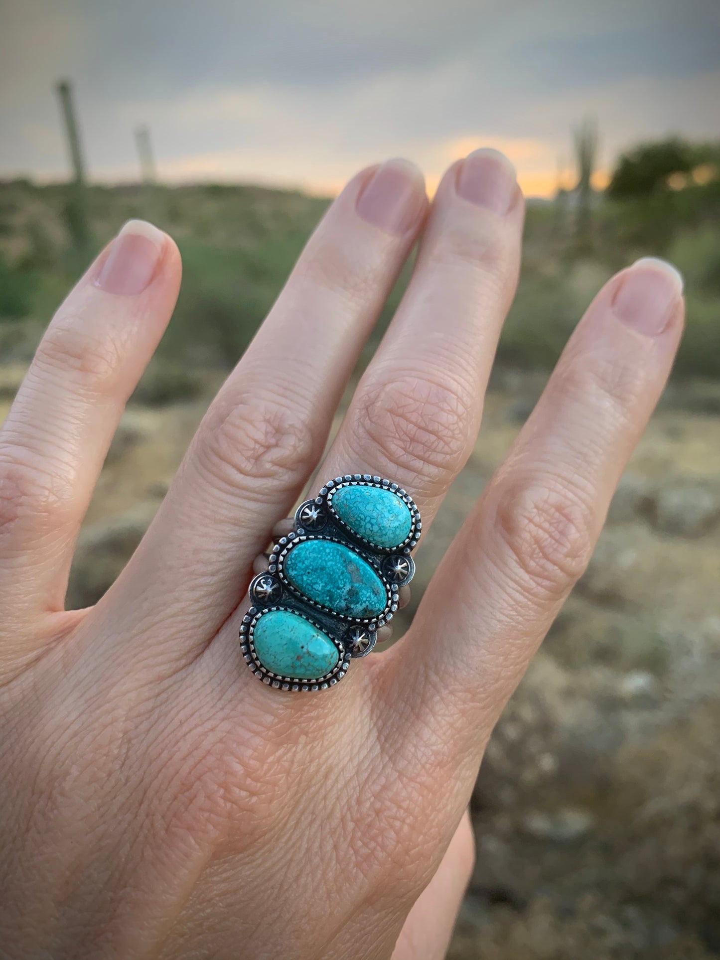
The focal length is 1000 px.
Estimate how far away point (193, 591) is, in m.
0.16
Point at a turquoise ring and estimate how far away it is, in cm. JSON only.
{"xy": [330, 583], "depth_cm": 15.4}
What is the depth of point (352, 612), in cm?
15.4
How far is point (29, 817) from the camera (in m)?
0.16
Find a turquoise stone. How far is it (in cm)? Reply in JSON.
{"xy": [335, 578], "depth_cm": 15.4}
